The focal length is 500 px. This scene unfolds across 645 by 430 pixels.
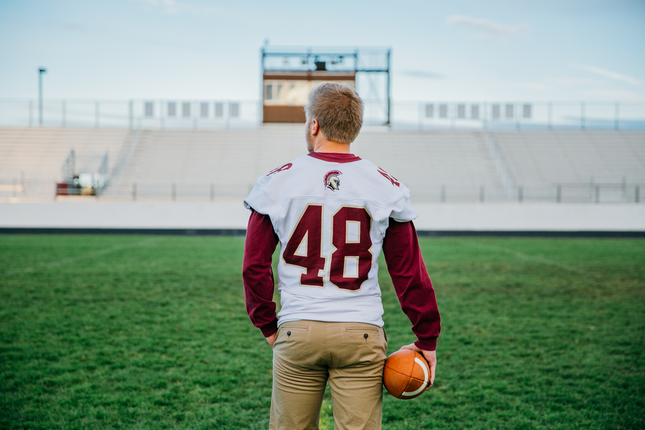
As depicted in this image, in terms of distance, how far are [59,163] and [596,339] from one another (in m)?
23.0

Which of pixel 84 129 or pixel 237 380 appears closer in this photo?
pixel 237 380

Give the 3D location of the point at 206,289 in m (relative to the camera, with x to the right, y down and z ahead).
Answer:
(-1.70, 1.10, 7.30)

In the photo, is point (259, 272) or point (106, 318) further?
point (106, 318)

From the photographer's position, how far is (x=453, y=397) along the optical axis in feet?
11.5

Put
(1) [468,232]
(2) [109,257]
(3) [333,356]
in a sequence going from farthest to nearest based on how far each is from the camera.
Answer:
(1) [468,232]
(2) [109,257]
(3) [333,356]

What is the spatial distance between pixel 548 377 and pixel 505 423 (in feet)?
3.21

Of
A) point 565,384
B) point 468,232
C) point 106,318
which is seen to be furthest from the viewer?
point 468,232

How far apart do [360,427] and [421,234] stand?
49.0ft

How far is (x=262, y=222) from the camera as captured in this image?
164 centimetres

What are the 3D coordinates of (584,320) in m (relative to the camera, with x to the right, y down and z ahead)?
(2.97, 1.19, 5.63)

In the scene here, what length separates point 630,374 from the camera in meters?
3.90

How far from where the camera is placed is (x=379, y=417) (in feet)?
5.43

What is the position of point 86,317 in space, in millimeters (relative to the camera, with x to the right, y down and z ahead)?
(-2676, 1159, 5633)

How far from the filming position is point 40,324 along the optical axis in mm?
5316

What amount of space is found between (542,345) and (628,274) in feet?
16.3

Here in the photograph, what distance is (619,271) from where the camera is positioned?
8.89 m

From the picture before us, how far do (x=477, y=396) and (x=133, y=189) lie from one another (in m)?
16.1

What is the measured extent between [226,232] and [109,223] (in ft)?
12.2

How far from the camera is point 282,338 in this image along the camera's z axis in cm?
165

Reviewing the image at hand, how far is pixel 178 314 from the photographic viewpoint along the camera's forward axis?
5.82 m

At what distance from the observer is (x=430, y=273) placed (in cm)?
859

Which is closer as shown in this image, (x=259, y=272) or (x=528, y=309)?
(x=259, y=272)
